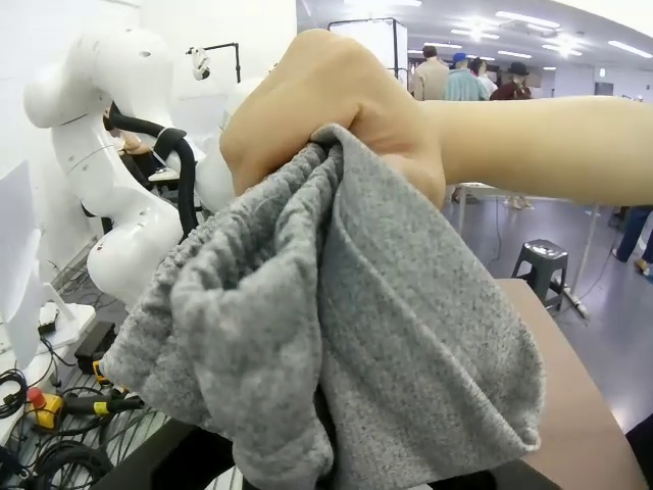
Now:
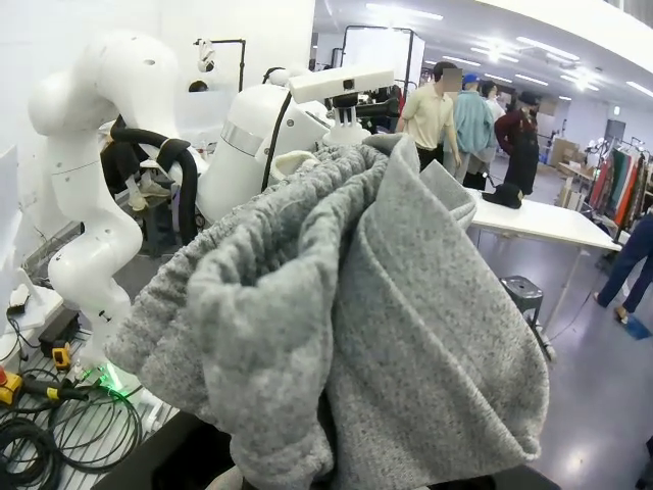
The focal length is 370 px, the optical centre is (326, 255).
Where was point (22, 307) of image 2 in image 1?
[53, 325]
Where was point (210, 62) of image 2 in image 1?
[206, 69]
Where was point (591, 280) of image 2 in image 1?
[609, 236]
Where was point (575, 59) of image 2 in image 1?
[556, 26]
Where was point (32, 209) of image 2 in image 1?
[40, 241]
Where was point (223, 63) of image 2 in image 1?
[219, 69]
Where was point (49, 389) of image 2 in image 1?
[96, 403]
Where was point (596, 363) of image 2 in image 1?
[626, 316]
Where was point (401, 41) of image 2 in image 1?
[385, 30]
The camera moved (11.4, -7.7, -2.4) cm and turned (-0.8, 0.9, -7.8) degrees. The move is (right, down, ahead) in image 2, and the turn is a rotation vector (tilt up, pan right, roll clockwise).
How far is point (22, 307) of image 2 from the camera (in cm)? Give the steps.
Same point in image 1: (53, 325)
Lens distortion: too large to triangulate
Depth by eye ≈ 81.3 cm
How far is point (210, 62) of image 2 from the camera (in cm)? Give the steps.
Same point in image 1: (206, 69)
Lens distortion: too large to triangulate
Depth by eye ≈ 213.6 cm
